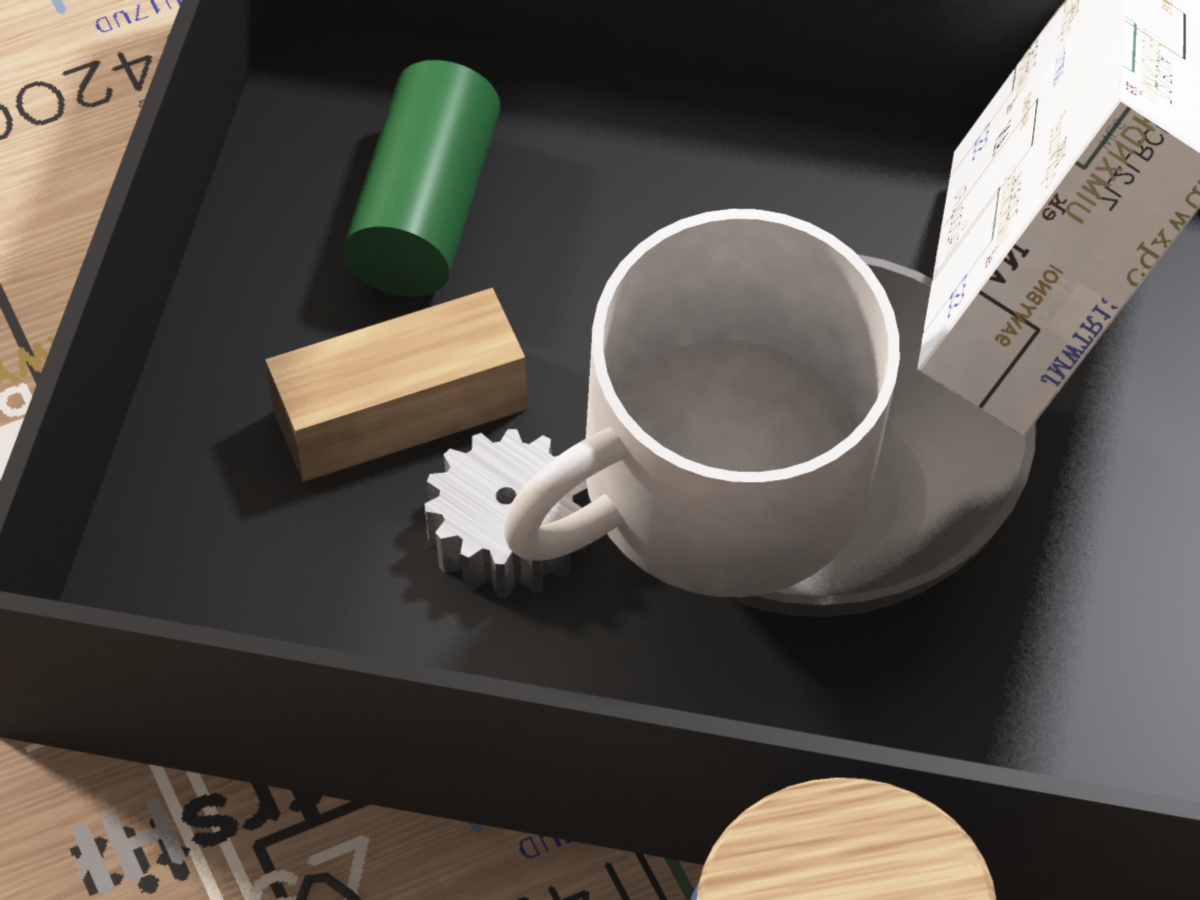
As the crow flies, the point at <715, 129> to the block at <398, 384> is 16 cm.
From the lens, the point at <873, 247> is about 123 cm away.
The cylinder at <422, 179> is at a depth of 120 cm.
